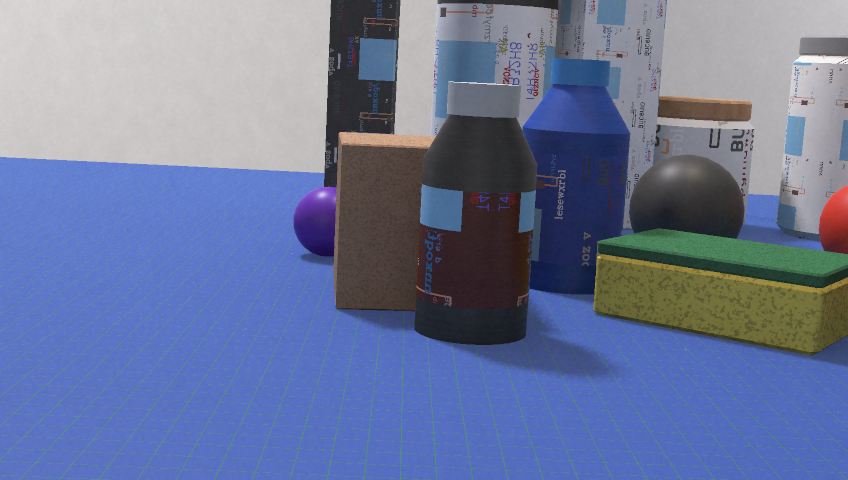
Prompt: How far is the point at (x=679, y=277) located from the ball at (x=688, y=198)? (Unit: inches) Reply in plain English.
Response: About 5.7 inches apart.

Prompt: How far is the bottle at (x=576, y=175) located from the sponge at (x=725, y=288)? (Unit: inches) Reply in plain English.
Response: About 4.2 inches apart.

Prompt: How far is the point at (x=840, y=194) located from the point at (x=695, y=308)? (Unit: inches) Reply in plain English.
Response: About 8.4 inches apart.

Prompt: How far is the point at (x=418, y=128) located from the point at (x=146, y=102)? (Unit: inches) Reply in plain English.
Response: About 41.8 inches apart.

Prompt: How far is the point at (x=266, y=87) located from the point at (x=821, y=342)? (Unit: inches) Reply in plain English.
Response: About 125.3 inches apart.

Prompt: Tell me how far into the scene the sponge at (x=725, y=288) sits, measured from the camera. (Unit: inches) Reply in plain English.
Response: Close to 18.7 inches.

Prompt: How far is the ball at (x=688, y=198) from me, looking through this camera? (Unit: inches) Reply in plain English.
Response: Around 24.5 inches.

